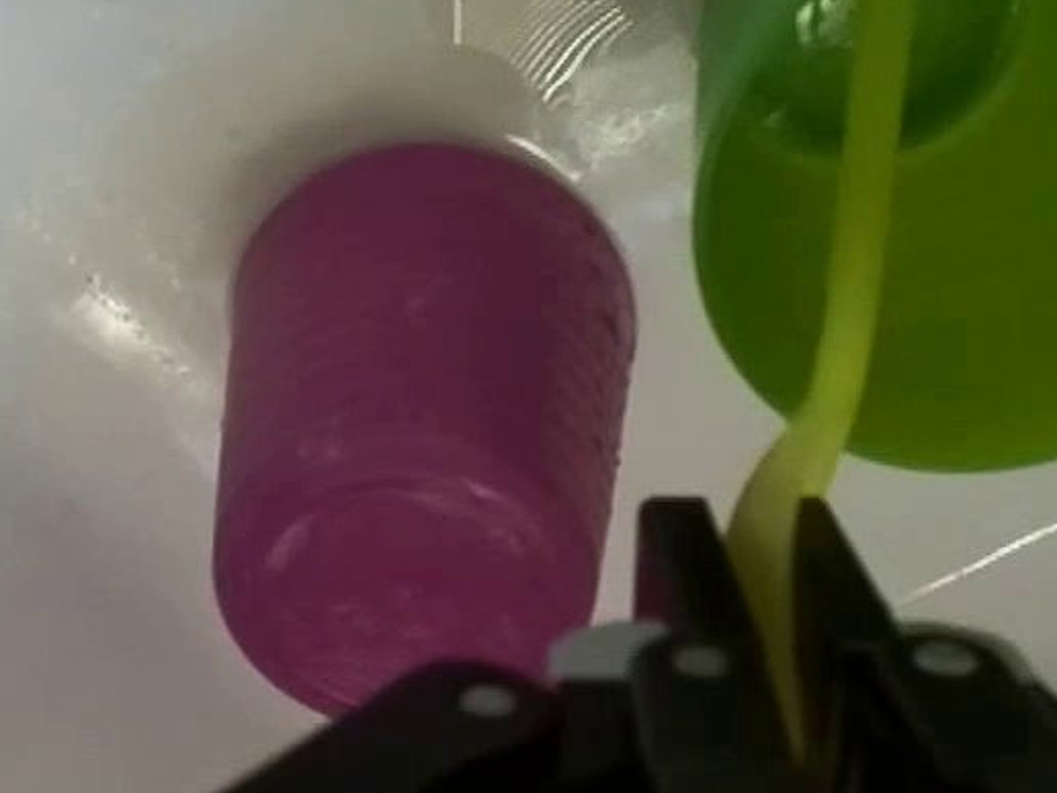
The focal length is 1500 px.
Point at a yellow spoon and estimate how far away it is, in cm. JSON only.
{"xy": [793, 476], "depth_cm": 16.7}
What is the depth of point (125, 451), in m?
0.29
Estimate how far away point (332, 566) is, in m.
0.21
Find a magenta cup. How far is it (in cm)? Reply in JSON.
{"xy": [429, 285], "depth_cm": 23.7}
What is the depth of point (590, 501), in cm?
22.7
